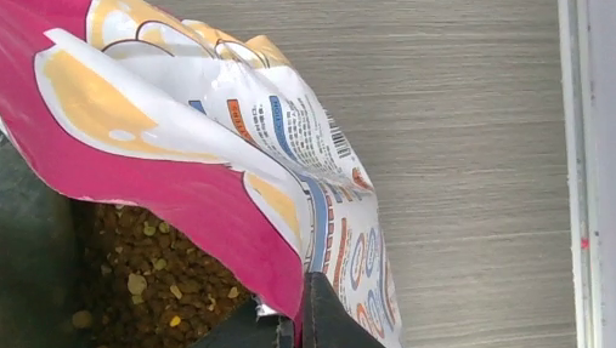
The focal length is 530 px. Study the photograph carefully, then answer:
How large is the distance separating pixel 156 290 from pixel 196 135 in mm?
307

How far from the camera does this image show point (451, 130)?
1.503 feet

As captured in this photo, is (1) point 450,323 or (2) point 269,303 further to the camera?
(1) point 450,323

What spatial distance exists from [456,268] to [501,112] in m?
0.143

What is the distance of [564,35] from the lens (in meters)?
0.480

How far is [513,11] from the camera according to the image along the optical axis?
0.477m

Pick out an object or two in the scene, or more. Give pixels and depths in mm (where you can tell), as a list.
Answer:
- bag [159, 133]
- kibble [159, 279]: 406 mm

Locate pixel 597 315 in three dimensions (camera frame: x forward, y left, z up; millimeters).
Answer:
(454, -258, -127)

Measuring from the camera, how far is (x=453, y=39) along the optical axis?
0.468 metres

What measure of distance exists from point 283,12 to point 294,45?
0.029 meters

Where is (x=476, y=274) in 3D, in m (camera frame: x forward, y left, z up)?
(0.446, -0.146, -0.087)

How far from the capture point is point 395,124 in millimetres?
453

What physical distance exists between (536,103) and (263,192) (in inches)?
16.23

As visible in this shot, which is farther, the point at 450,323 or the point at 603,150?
the point at 603,150

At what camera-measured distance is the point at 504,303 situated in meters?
0.446

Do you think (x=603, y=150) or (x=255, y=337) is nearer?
(x=255, y=337)

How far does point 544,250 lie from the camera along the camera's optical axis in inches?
17.91

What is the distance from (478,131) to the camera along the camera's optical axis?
46.1cm
